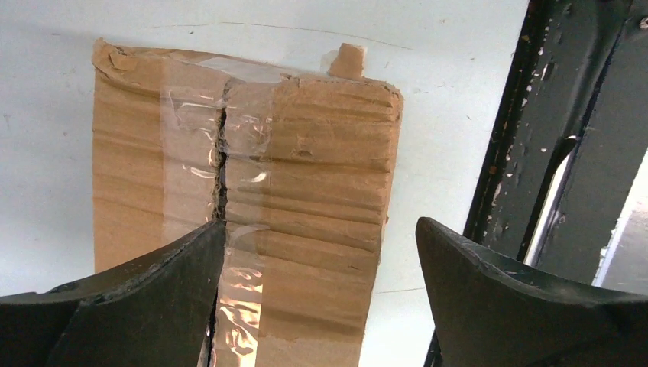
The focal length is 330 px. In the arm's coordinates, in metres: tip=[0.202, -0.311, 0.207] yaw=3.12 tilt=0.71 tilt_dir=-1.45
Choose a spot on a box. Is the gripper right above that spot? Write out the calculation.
Box: pixel (306, 176)
Where the gripper would land: (345, 166)
Error right in the image ≈ -0.007 m
Error up in the image ≈ 0.021 m, after correcting for the viewing angle (in raw pixels, the point is below the landing spot)
Image right, in the arm's axes = (cos(yaw), sin(yaw)) = (cos(3.12), sin(3.12)) = (-1.000, 0.022)
Image up, in the arm's axes = (-sin(yaw), cos(yaw)) = (-0.022, -1.000)
Move = error right × image right + error up × image up = -0.007 × (-1.000, 0.022) + 0.021 × (-0.022, -1.000) = (0.007, -0.021) m
Goal = tip + move = (0.202, -0.311) + (0.007, -0.021) = (0.209, -0.332) m
Length of the move = √(0.007² + (-0.021)²) = 0.022 m
Lined up (within 0.02 m)? 0.022 ≥ 0.02, so no
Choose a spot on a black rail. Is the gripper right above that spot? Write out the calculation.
Black rail: pixel (535, 138)
Where the gripper would land: (345, 166)
Error right in the image ≈ 0.184 m
Error up in the image ≈ 0.032 m
Image right, in the arm's axes = (cos(yaw), sin(yaw)) = (cos(3.12), sin(3.12)) = (-1.000, 0.022)
Image up, in the arm's axes = (-sin(yaw), cos(yaw)) = (-0.022, -1.000)
Move = error right × image right + error up × image up = 0.184 × (-1.000, 0.022) + 0.032 × (-0.022, -1.000) = (-0.185, -0.028) m
Goal = tip + move = (0.202, -0.311) + (-0.185, -0.028) = (0.017, -0.339) m
Length of the move = √((-0.185)² + (-0.028)²) = 0.187 m
Lined up (within 0.02 m)? 0.187 ≥ 0.02, so no
